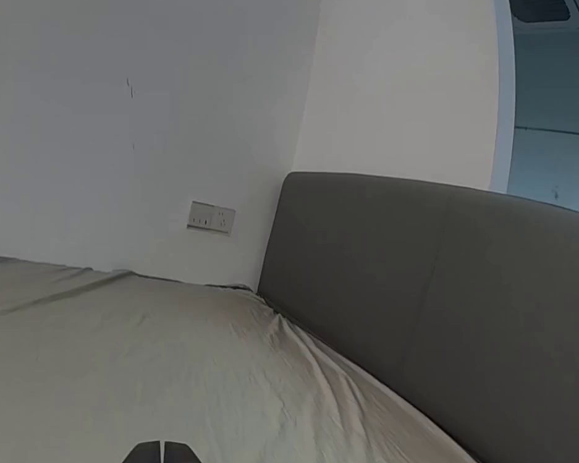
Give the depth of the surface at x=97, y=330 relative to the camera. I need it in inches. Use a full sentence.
The photo places the surface at x=97, y=330 at a depth of 24.7 in.
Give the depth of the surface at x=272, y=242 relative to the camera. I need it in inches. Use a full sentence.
The surface at x=272, y=242 lies at roughly 54.4 in from the camera.
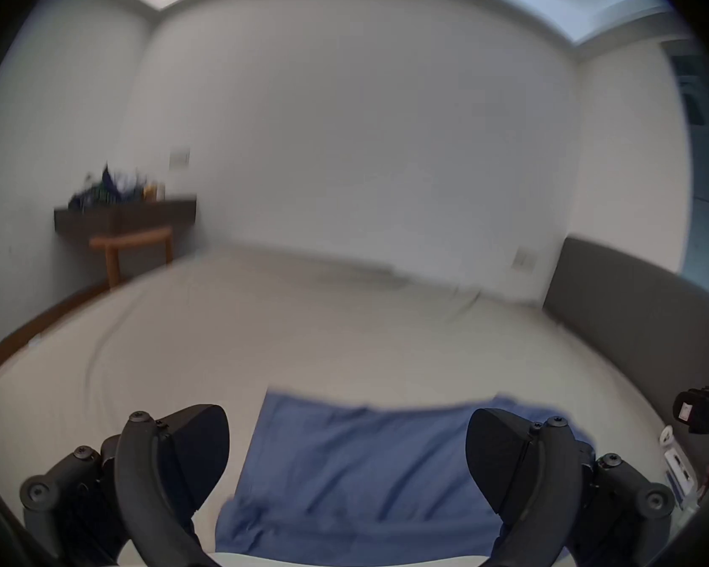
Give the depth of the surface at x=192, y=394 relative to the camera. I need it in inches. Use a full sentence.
The photo places the surface at x=192, y=394 at a depth of 13.3 in.
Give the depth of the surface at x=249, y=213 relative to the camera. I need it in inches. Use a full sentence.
The surface at x=249, y=213 lies at roughly 48.8 in from the camera.
